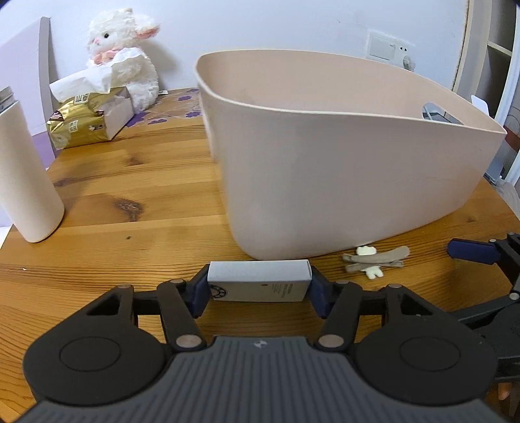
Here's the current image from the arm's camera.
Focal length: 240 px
Prompt: If an object at the centre and the beige bin @ x=341, y=182 were listed from left to right, would the beige bin @ x=341, y=182 be listed before or after the centre object?
Response: after

Prompt: A hand reaching in from which edge of the photo is more likely to knock the tissue pack, left or right?
Response: left

